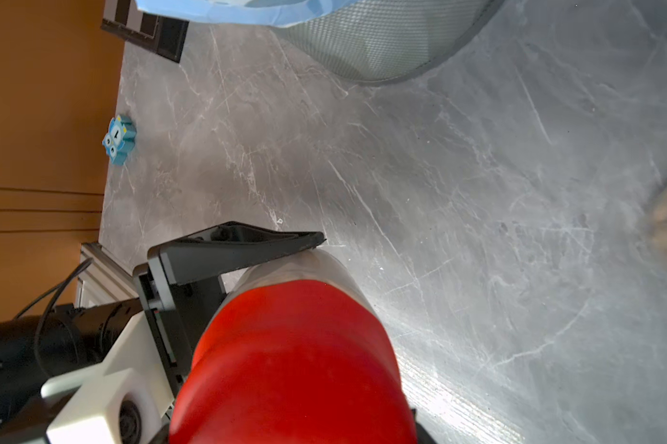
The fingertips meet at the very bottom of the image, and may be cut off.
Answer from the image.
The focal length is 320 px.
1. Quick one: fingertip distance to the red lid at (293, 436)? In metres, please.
Approximately 0.023 m
